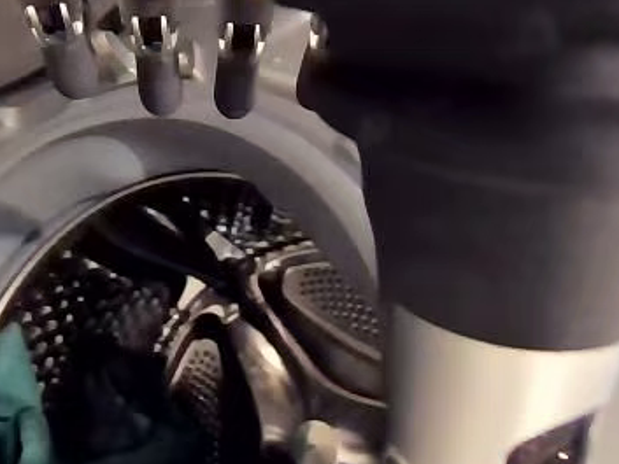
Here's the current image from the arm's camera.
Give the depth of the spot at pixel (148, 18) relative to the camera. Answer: Along the camera's viewing axis, the spot at pixel (148, 18) is 5.5 in out.
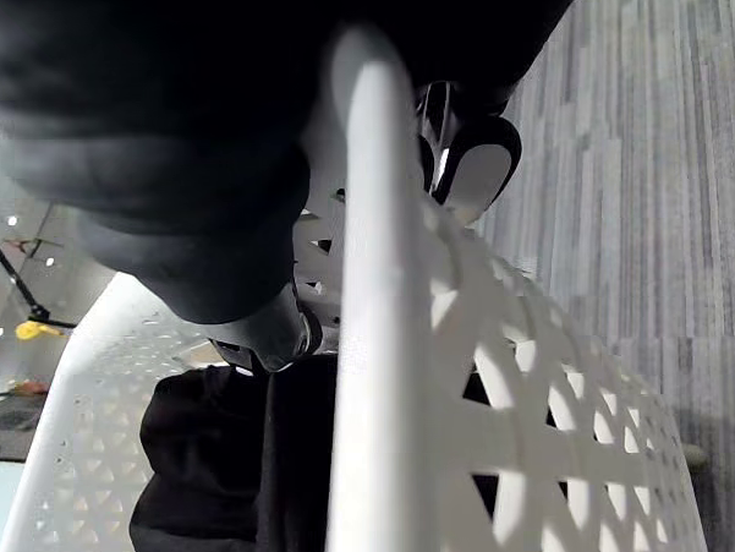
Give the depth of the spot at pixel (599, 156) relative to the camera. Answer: Along the camera's viewing axis, the spot at pixel (599, 156) is 31.0 in out.
